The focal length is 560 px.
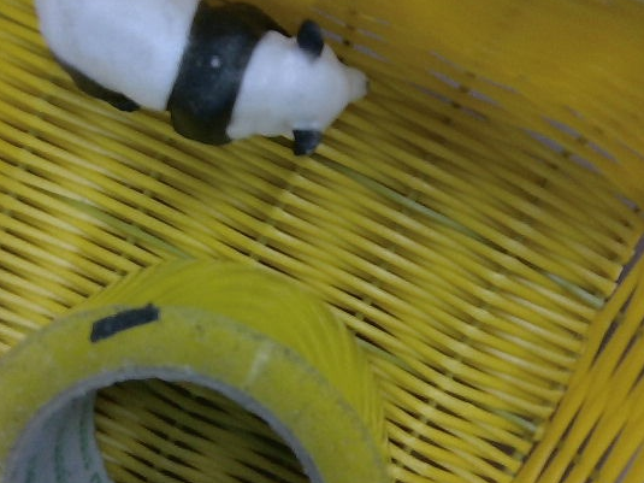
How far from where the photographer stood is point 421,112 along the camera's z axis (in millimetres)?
160

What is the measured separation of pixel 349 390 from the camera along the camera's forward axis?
13.2cm

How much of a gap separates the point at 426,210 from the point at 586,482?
0.288 feet

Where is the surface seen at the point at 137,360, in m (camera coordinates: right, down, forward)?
(-0.041, 0.027, 0.123)

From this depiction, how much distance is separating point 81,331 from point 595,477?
0.141 metres

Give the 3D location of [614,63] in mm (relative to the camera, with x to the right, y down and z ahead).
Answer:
(60, -37, 115)

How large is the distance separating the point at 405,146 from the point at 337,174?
0.021m

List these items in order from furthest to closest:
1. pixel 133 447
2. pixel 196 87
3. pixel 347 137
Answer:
pixel 133 447
pixel 347 137
pixel 196 87

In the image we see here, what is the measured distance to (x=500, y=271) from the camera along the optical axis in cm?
16.6

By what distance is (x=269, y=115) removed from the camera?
0.126 metres

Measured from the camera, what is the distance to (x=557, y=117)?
0.145 meters

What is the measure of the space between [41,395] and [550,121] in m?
0.144

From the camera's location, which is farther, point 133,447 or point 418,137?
point 133,447

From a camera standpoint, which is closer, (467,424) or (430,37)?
(430,37)

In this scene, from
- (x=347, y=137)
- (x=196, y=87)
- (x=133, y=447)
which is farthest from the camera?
(x=133, y=447)

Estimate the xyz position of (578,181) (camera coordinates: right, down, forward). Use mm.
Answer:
(72, -17, 159)

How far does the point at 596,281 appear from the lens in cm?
16.3

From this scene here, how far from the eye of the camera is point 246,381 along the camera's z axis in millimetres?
122

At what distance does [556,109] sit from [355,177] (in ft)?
0.182

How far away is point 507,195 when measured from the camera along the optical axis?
16.2cm

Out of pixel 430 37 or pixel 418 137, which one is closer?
pixel 430 37

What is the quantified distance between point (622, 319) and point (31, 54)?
185 mm

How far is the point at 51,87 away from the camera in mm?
158
